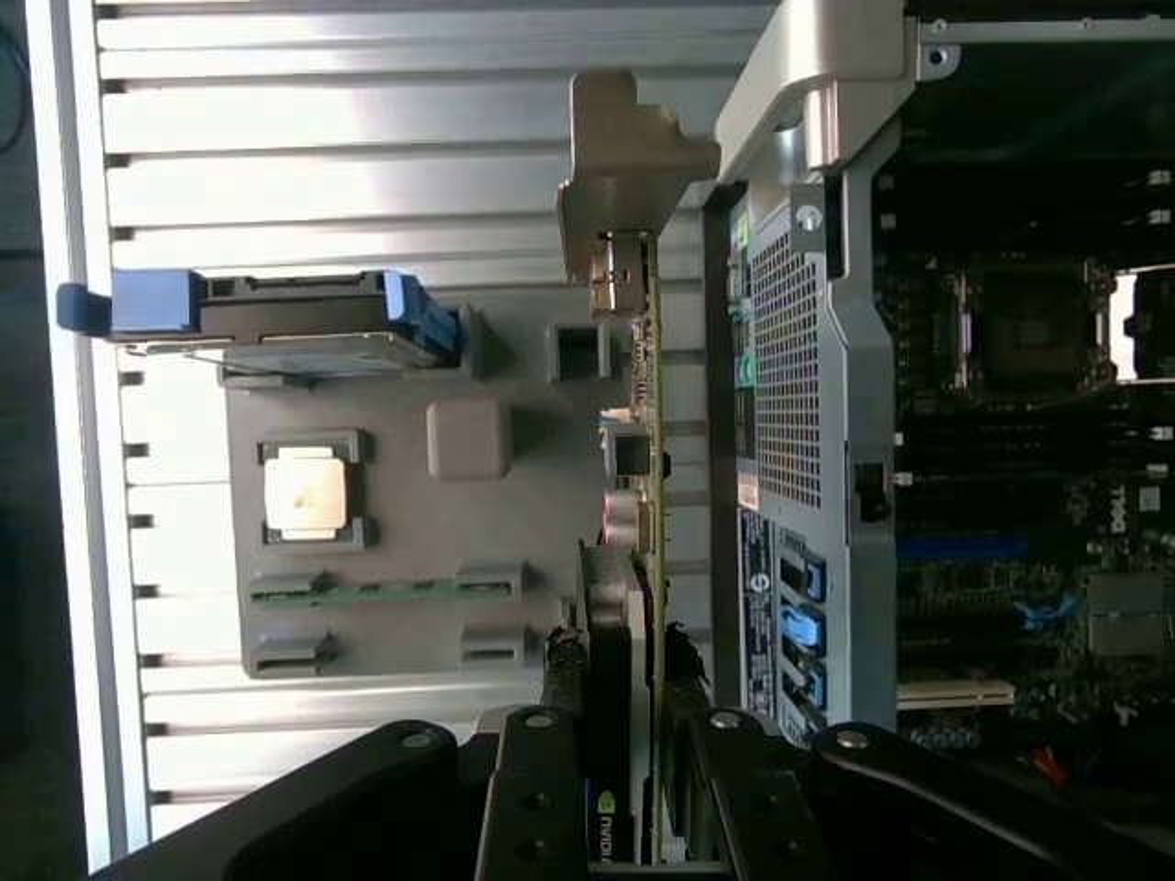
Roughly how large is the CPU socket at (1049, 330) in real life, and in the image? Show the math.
True size ~ 8.3 cm
Edges: (959, 330), (1107, 330)
Size in pixels = 1107 - 959 = 148 px
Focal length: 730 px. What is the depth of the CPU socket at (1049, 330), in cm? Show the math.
Distance from the camera = focal length * true size / size in pixels = 730 * 8.3 / 148 = 40.9 cm
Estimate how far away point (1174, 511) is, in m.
0.401
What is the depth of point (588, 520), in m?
0.406
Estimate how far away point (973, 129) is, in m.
0.342
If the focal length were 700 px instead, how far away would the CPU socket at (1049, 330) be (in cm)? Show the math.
Distance from the camera = focal length * true size / size in pixels = 700 * 8.3 / 148 = 39.3 cm
